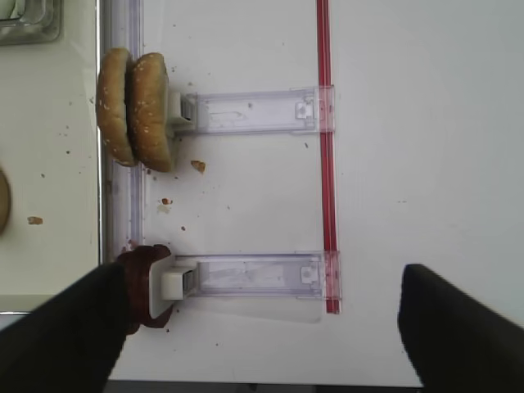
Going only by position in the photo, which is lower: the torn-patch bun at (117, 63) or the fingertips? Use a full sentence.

The fingertips are lower in the photo.

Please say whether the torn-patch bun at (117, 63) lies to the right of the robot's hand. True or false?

false

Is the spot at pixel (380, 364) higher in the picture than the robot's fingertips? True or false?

False.

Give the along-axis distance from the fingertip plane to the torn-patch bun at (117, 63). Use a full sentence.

In the gripper's forward direction, the gap from the tips to the torn-patch bun at (117, 63) measures 0.172 m.

